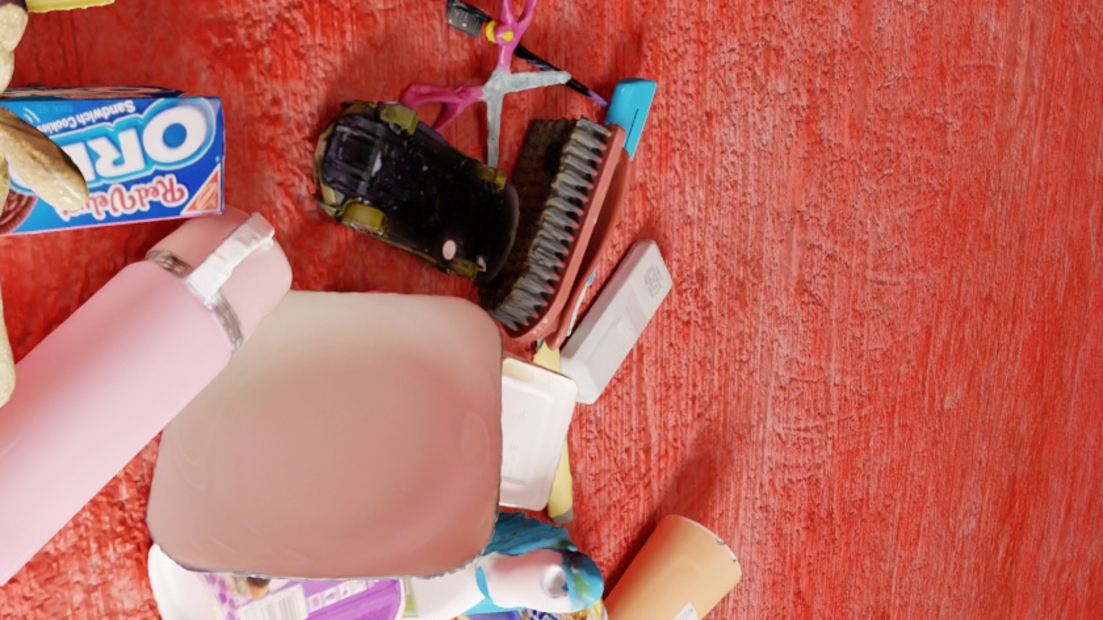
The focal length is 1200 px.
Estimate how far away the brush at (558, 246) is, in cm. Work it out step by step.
Opposite edges: (586, 118), (521, 347)
Actual span across the line of sight: about 15.2 cm
Span in the image = sqrt((586 - 521)^2 + (347 - 118)^2) = 238 px
Distance from the camera = focal length * actual span / span in the image = 1200 * 15.2 / 238 = 76.6 cm
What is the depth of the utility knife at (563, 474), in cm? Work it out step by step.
Opposite edges: (546, 341), (562, 524)
Actual span across the line of sight: about 12.9 cm
Span in the image = sqrt((562 - 546)^2 + (524 - 341)^2) = 184 px
Distance from the camera = focal length * actual span / span in the image = 1200 * 12.9 / 184 = 84.1 cm
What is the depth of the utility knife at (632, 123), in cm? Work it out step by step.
Opposite edges: (637, 77), (559, 345)
Actual span across the line of sight: about 19.1 cm
Span in the image = sqrt((637 - 559)^2 + (345 - 77)^2) = 279 px
Distance from the camera = focal length * actual span / span in the image = 1200 * 19.1 / 279 = 82.2 cm
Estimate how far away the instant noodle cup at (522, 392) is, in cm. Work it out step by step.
Opposite edges: (425, 295), (564, 514)
Actual span across the line of sight: about 14.5 cm
Span in the image = sqrt((564 - 425)^2 + (514 - 295)^2) = 259 px
Distance from the camera = focal length * actual span / span in the image = 1200 * 14.5 / 259 = 67.2 cm
